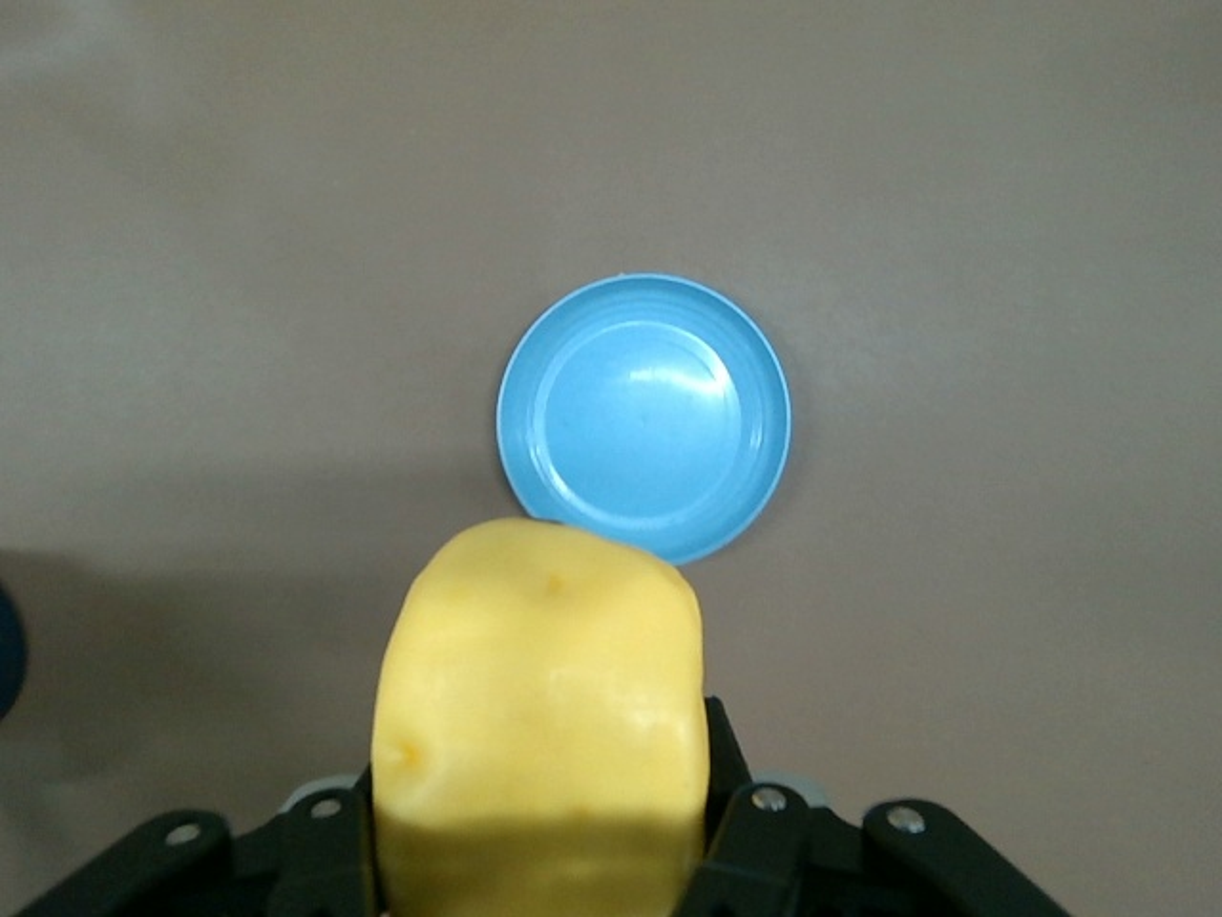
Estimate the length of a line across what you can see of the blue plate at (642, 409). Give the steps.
Actual span ≈ 19.5 cm
Edges: (508, 364), (785, 456)
Apparent span = √((785 - 508)² + (456 - 364)²) = 292 px
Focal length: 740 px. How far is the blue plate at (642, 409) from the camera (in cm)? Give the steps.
Depth = focal length × actual span / apparent span = 740 × 19.5 / 292 = 49.4 cm
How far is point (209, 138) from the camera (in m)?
0.508
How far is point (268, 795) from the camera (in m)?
0.549
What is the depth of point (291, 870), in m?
0.094
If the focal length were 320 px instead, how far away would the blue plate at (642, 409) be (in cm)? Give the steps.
Depth = focal length × actual span / apparent span = 320 × 19.5 / 292 = 21.4 cm
